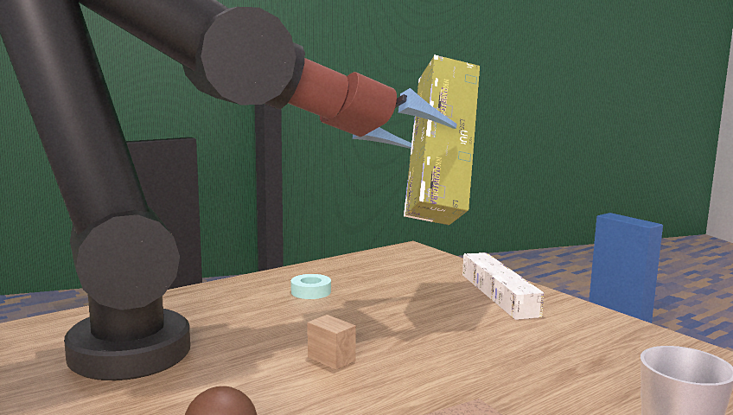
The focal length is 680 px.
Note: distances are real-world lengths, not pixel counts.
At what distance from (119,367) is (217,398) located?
0.211 metres

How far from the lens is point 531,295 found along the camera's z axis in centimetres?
93.5

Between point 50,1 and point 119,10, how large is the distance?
2.61 inches

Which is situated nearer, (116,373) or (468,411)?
(468,411)

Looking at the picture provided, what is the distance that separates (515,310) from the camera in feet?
3.067

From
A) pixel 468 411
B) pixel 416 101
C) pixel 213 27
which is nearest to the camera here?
pixel 468 411

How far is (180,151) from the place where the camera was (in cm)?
243.2

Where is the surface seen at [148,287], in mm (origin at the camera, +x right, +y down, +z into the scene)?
(-241, 88, 749)

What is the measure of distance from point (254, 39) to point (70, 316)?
47.5 centimetres

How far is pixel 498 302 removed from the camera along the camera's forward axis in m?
0.989

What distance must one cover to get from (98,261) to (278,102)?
0.891 ft

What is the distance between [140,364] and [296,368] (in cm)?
17.4

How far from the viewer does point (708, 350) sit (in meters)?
0.849

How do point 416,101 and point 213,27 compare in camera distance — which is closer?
point 213,27

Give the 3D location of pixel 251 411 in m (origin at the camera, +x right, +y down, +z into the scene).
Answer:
(-0.101, 0.180, 0.597)

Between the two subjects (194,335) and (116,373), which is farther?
(194,335)

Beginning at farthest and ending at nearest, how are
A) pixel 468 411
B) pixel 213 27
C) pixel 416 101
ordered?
pixel 416 101 → pixel 213 27 → pixel 468 411

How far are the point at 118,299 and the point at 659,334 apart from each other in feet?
2.231

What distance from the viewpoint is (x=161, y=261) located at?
2.457ft

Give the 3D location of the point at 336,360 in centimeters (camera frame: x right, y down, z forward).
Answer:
(-3.4, 17.7, 78.0)

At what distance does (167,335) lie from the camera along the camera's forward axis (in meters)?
0.787

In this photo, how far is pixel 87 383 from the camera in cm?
74.3

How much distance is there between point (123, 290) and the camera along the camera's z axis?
0.737 meters
